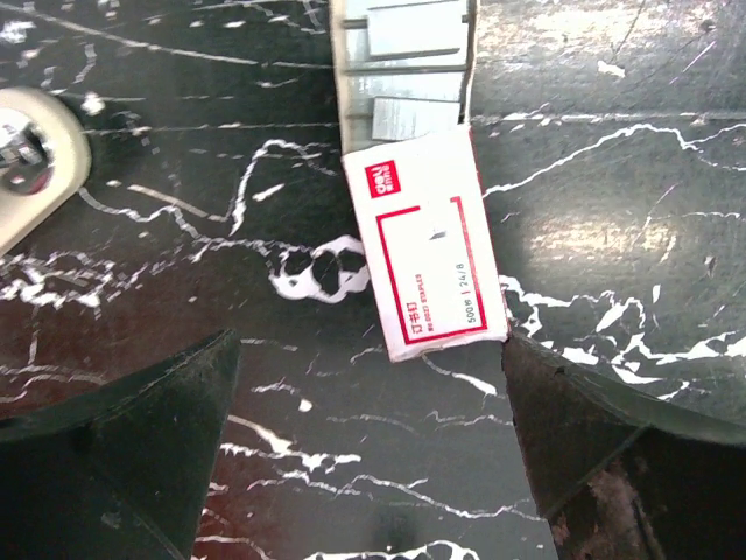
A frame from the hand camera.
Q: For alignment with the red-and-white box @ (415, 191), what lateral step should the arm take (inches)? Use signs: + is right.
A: +0.6
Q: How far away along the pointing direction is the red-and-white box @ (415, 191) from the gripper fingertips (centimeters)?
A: 3.1
